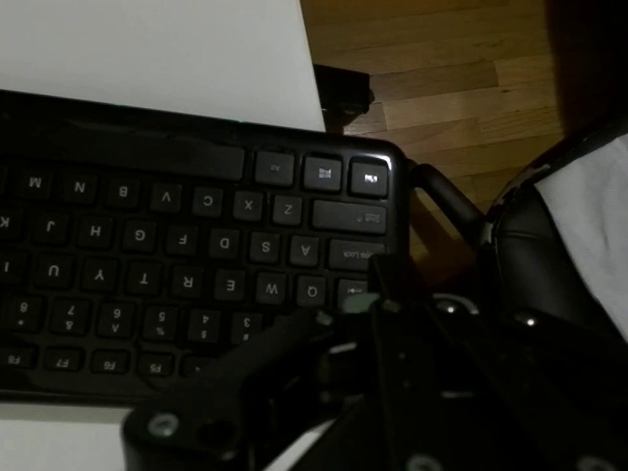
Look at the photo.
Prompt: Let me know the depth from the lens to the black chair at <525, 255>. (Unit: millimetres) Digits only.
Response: 577

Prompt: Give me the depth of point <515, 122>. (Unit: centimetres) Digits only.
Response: 109.8

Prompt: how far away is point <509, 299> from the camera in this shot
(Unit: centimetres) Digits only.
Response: 56.9

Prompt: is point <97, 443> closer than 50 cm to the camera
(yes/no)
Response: yes

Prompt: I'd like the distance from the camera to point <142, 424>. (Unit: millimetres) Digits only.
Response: 84

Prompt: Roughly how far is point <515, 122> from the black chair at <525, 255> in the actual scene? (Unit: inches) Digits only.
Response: 24.6

